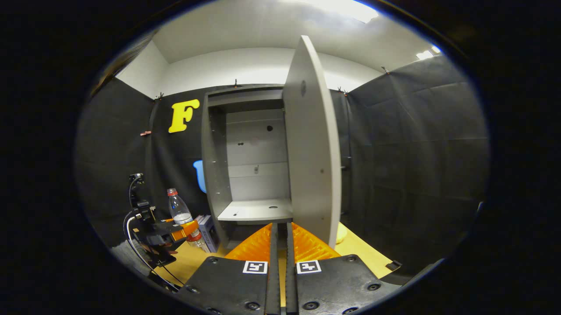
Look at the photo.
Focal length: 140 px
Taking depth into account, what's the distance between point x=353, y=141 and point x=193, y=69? roughly 176.3 cm
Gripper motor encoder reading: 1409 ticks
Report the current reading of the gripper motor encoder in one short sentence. The gripper motor encoder reads 1409 ticks.
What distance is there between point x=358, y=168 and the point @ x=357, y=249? roughly 77.9 cm
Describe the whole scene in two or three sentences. A light-coloured cabinet stands open in the middle of a workspace lined with dark sheets, with its door swung out toward the camera. A bottle and a robot arm are on the left, and a yellow letter F hangs on the backdrop. The gripper's orange fingers reach in from the bottom of the view.
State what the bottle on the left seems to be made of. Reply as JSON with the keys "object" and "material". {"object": "bottle", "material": "plastic"}
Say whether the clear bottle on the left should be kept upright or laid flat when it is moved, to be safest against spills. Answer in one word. Upright
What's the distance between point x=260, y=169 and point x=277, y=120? roughly 33.1 cm
